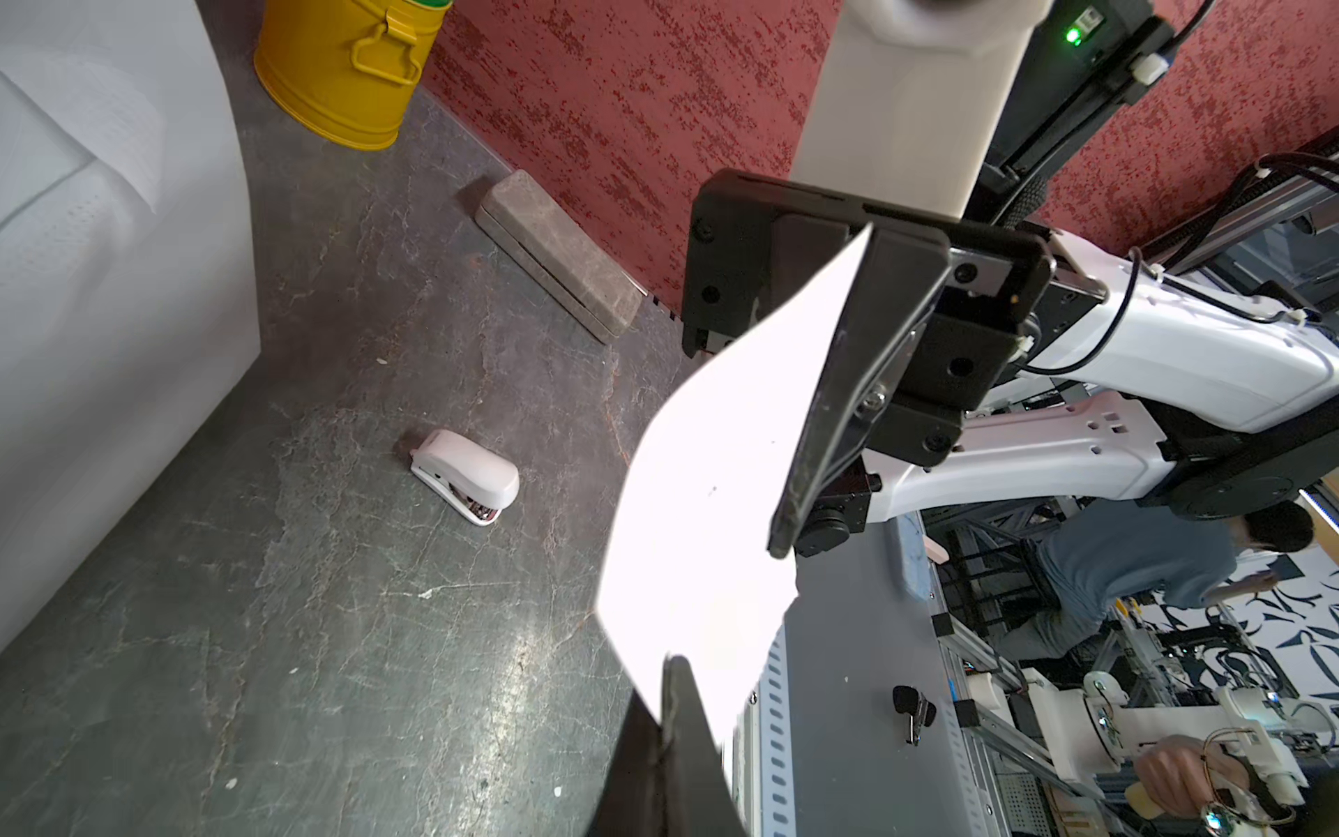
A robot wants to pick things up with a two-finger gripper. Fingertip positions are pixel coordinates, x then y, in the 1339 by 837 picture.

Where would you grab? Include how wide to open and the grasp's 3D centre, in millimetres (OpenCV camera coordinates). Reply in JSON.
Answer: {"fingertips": [[421, 523], [488, 439]], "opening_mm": 70, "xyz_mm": [-128, 36, 292]}

